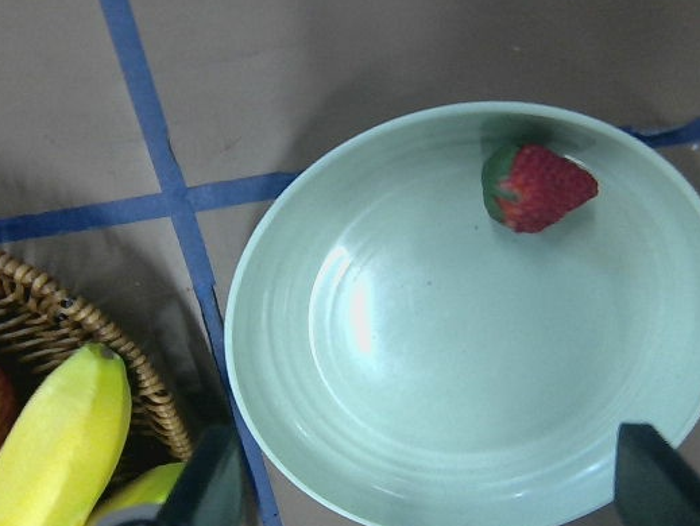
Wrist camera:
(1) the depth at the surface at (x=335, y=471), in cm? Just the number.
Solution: 28.1
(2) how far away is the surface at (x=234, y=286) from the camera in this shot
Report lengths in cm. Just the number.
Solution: 23.6
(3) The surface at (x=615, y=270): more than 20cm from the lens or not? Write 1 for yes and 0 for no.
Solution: 1
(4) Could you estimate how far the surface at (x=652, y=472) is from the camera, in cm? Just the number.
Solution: 12.0
